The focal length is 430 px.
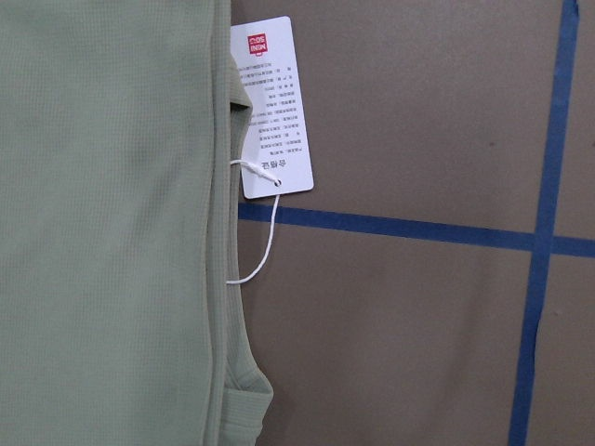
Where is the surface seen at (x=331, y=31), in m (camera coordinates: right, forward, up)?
(0.019, 0.245, 0.109)

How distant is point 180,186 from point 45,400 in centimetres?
15.1

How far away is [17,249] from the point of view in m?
0.253

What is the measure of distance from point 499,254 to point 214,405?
0.596 feet

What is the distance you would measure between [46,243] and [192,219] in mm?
89

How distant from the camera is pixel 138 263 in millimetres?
244

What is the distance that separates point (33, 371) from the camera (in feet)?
0.832

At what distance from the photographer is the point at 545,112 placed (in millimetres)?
238

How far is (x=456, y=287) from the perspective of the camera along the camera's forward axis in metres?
0.242

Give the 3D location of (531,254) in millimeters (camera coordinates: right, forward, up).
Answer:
(130, 239, -18)

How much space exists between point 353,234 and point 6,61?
0.745 ft

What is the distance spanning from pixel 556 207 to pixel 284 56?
0.175m

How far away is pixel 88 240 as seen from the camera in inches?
9.71

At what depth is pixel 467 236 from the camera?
0.241 meters

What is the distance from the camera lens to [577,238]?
0.780ft

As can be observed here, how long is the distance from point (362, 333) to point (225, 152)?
12.8 cm

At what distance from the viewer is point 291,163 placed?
0.809 feet

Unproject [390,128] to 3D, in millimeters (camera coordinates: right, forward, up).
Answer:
(52, 243, 53)
